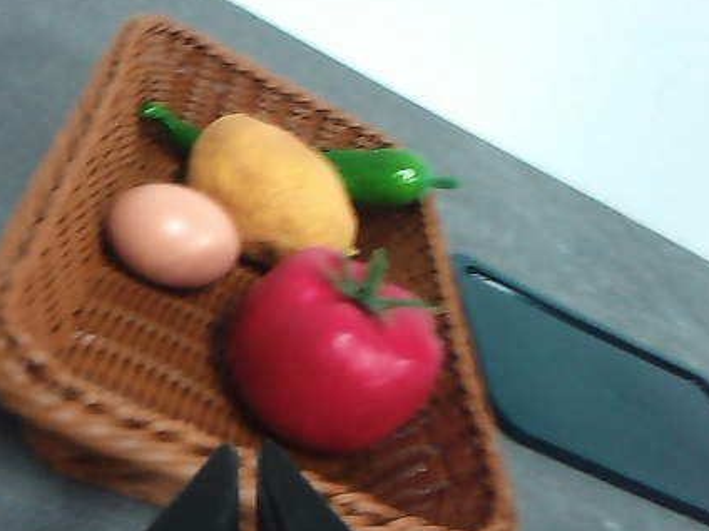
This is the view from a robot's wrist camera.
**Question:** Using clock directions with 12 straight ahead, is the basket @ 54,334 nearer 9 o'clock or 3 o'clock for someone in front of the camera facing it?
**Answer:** 3 o'clock

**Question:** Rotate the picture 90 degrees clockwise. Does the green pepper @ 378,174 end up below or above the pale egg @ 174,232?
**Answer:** below

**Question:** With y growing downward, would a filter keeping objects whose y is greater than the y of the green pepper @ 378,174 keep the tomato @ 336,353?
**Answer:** yes

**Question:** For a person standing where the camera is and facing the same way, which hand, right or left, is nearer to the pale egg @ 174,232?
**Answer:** left

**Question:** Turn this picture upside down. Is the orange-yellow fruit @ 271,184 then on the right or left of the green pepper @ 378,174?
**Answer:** right

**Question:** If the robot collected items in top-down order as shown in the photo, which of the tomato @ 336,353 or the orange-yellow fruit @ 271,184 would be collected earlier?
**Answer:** the orange-yellow fruit

